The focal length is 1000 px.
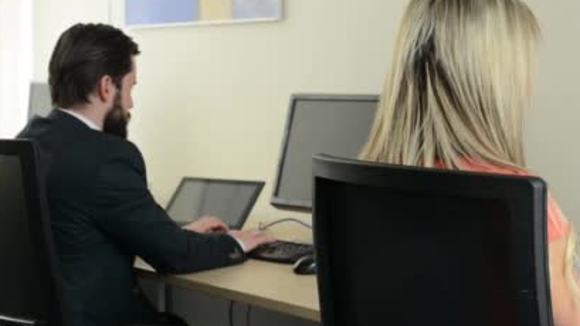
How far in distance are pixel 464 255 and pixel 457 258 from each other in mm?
11

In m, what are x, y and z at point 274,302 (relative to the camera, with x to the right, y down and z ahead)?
(-0.03, 0.29, 2.08)

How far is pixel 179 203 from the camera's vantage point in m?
3.23

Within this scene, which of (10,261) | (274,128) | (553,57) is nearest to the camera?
(10,261)

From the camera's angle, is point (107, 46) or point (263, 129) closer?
point (107, 46)

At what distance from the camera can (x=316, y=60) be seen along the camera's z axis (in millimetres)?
3155

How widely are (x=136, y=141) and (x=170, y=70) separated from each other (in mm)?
351

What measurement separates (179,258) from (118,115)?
503 mm

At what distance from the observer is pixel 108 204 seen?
2273 mm

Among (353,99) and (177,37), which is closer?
(353,99)

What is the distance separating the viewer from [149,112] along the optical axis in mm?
3840

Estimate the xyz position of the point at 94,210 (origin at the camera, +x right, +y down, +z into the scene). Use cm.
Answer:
(-44, 11, 227)

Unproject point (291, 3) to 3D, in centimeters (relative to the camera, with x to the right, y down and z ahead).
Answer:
(1, -51, 323)

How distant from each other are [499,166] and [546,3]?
1272 millimetres

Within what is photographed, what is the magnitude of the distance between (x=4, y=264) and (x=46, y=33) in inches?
91.2

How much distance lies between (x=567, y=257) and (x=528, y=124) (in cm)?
134

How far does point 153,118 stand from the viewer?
3.83 metres

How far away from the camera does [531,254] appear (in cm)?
115

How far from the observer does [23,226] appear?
81.8 inches

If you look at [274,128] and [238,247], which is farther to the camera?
[274,128]

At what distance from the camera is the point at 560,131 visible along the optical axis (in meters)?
2.54

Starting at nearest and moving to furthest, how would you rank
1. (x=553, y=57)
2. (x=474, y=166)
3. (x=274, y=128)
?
(x=474, y=166), (x=553, y=57), (x=274, y=128)

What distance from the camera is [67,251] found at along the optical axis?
89.9 inches
